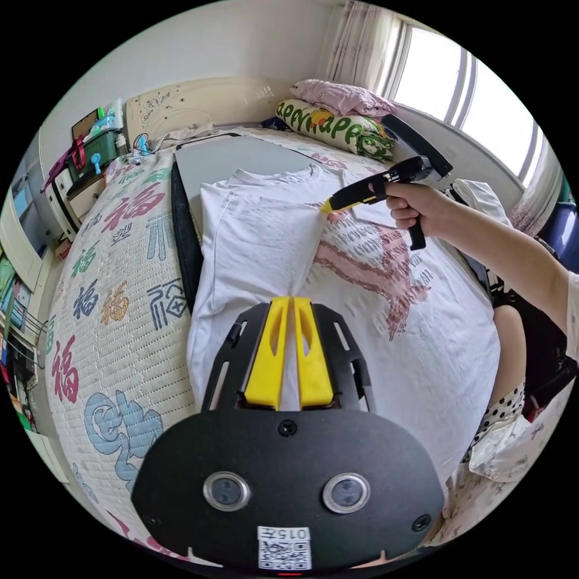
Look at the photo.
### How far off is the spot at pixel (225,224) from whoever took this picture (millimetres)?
375 millimetres

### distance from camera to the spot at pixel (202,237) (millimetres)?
347 millimetres

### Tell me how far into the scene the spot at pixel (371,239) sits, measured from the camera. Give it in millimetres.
410 millimetres

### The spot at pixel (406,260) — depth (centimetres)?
39.3 centimetres

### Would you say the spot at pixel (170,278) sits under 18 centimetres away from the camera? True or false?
false

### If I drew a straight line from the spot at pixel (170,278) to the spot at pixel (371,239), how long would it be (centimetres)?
49.5 centimetres

